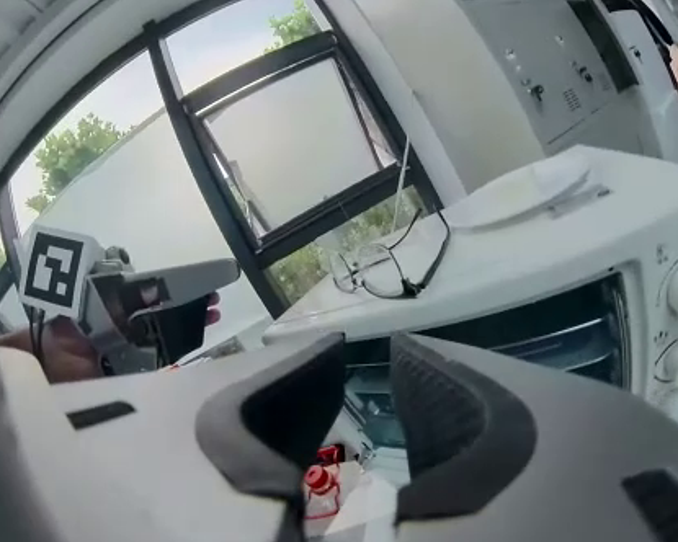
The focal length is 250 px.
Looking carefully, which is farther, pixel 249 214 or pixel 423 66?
pixel 249 214

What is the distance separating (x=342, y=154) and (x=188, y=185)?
81.9 centimetres

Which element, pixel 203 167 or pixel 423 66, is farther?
pixel 203 167

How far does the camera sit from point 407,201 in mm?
1339

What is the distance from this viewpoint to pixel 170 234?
1.105 m

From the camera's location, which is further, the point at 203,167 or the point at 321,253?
the point at 321,253

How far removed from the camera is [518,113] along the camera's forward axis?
1.394 ft

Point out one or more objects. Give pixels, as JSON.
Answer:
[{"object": "wire rack", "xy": [559, 328]}]

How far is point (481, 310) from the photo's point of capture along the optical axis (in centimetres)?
13.7

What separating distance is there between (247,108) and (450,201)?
3.672 feet

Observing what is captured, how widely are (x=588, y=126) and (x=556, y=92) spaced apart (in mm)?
163

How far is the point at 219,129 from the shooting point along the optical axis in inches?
42.42

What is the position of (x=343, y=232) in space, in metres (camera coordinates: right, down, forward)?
(0.024, -0.199, 1.281)

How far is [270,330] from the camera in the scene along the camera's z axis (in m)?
0.298

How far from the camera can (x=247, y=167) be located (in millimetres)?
1188

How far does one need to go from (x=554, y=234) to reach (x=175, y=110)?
4.683 ft

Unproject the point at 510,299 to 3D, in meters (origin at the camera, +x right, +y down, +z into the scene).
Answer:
(0.097, 0.020, 0.124)

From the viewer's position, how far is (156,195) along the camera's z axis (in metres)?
1.058
